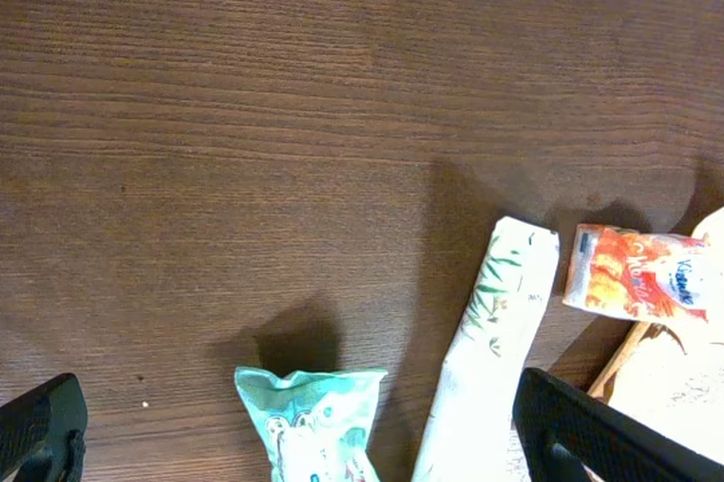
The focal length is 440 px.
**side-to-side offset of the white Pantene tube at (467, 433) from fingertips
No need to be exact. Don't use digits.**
Right by ninety-six millimetres.

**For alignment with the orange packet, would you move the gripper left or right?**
Right.

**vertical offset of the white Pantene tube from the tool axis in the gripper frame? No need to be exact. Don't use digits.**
Down by one hundred thirty-eight millimetres.

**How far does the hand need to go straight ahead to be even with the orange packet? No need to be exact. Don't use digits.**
One hundred forty-nine millimetres.

